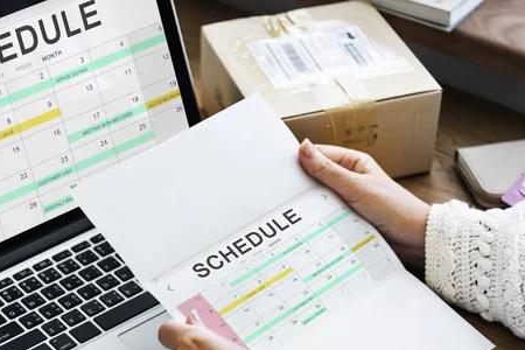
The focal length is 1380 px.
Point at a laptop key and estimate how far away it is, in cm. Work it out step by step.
Location: (126, 312)
Edge pixels: (98, 324), (154, 298)
Size in pixels = √((154 - 98)² + (324 - 298)²) = 62 px
Actual size ≈ 7.6 cm
Distance from the camera = focal length × actual size / size in pixels = 1380 × 7.6 / 62 = 169.2 cm
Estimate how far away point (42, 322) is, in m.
1.67
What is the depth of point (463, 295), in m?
1.68
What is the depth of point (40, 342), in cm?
165.2
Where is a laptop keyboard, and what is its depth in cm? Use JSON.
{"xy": [56, 305], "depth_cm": 169.0}
